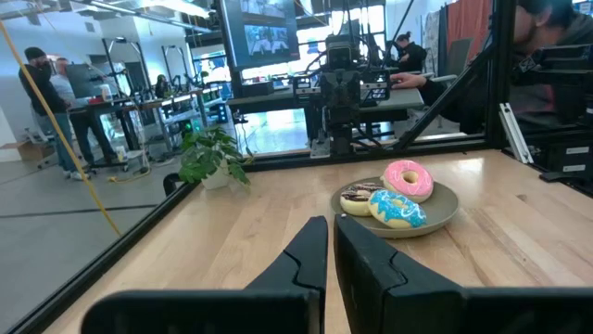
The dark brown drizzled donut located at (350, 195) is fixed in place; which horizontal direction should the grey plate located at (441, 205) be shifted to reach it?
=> Left
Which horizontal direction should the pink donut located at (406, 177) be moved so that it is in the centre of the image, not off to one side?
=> Left
